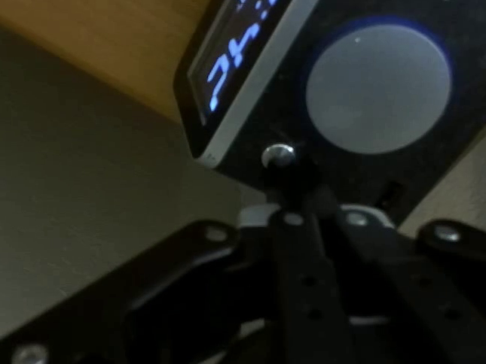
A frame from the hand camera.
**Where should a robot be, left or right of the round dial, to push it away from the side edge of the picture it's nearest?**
right

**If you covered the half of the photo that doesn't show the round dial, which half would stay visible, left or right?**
right

